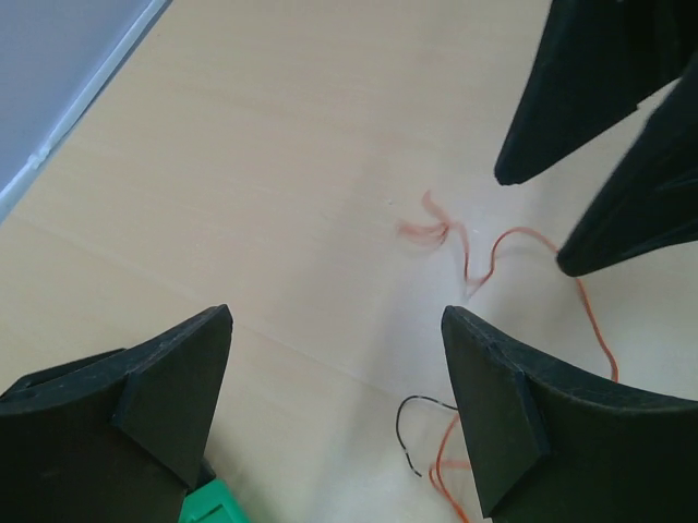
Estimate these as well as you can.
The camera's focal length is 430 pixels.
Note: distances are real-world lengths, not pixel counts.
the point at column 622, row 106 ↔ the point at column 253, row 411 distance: 27.8 centimetres
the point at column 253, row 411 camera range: 30.3 centimetres
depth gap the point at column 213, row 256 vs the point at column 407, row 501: 10.0 centimetres
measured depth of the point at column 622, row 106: 16.5 centimetres
